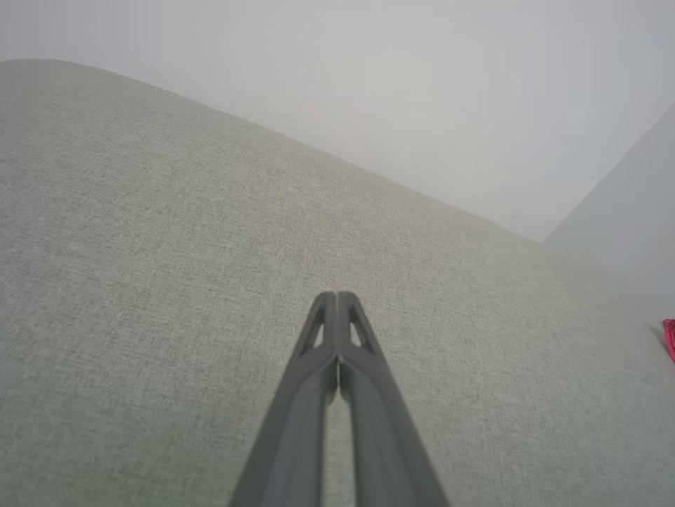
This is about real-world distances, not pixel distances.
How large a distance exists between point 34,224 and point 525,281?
423mm

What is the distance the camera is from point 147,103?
372 mm

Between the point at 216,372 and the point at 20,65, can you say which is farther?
the point at 20,65

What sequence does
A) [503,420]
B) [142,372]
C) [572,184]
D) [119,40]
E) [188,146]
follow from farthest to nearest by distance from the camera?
[572,184] → [119,40] → [188,146] → [503,420] → [142,372]

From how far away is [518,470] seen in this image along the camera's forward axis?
0.212 m

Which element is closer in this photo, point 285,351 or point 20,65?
point 285,351

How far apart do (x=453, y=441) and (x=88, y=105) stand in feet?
1.382

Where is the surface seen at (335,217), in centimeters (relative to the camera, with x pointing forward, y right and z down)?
(31.8, -0.2, -3.4)

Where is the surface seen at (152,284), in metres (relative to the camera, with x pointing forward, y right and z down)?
(0.202, -0.109, 0.018)

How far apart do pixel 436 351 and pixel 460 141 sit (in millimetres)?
513

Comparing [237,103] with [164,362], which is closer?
[164,362]

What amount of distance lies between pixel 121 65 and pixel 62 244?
0.530 meters

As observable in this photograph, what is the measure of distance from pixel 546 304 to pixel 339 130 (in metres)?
0.455

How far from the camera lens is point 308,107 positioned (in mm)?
611

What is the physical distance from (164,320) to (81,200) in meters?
0.112

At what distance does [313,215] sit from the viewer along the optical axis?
0.306 meters

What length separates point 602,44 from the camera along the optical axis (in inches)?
20.63

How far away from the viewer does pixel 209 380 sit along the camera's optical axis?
0.179 m

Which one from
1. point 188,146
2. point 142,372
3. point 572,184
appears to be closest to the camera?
point 142,372

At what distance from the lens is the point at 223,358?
0.619 feet

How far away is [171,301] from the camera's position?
0.200 metres

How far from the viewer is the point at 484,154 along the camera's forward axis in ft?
2.157

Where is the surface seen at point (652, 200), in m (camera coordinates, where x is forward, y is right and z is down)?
(0.663, 0.635, -0.107)
